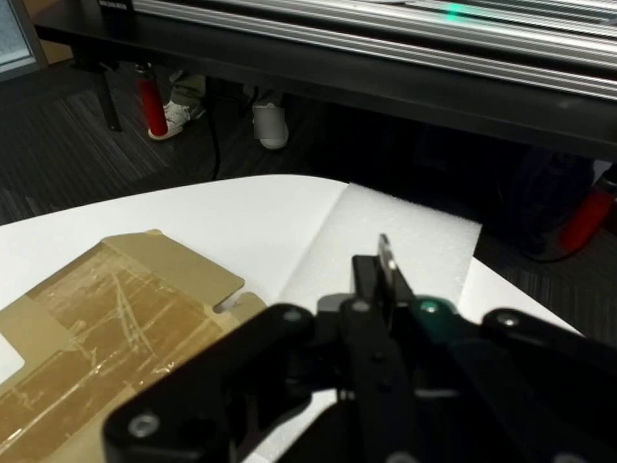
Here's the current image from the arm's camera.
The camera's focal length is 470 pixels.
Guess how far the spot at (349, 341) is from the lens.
0.105 m.

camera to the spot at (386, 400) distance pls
0.085 m.

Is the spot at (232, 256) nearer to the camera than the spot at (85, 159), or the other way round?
The spot at (232, 256).

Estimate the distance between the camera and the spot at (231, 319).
0.255 m.

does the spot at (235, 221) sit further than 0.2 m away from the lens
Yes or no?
Yes.

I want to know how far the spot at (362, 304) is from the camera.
0.128 m.

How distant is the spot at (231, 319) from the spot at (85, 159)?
1.608 m.

